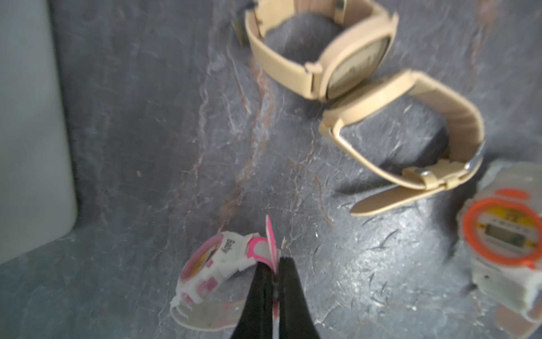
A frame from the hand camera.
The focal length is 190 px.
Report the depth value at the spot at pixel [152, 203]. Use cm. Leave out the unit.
12.6

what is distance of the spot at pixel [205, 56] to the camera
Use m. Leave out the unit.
0.111

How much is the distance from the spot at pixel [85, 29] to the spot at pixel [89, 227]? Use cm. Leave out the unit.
12.4

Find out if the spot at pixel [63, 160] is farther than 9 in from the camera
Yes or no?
no

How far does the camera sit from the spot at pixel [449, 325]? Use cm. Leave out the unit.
10.5

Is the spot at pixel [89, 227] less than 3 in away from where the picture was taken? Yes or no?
no

